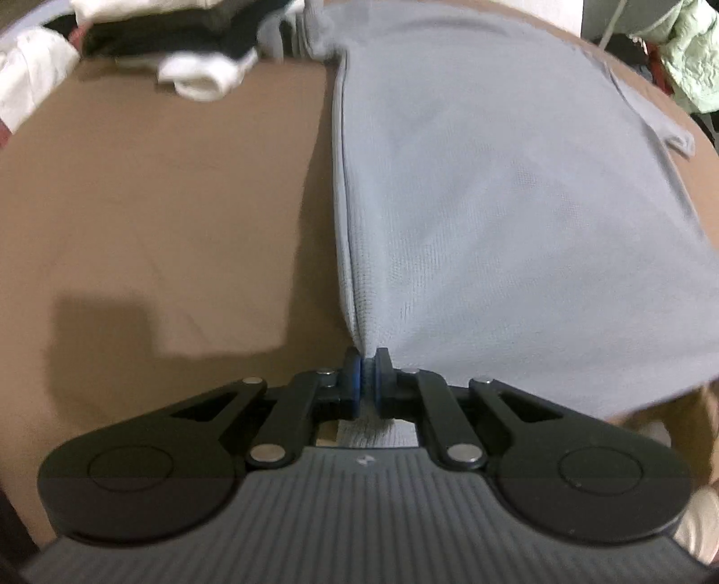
Q1. The brown desk at (157, 202) is how far from the camera? Roughly is fine.
A1. The depth is 21 centimeters.

Q2. Find the distance between pixel (219, 196) and the camera. Roughly is fine.
A2. Estimated at 21 centimeters.

Q3. Distance of pixel (199, 512) from the lens? Roughly is fine.
A3. Looks like 5 centimeters.

Q4. Tell me how far into the scene pixel (120, 152) sits, measured from the camera. Roughly is fine.
A4. Its depth is about 22 centimeters.

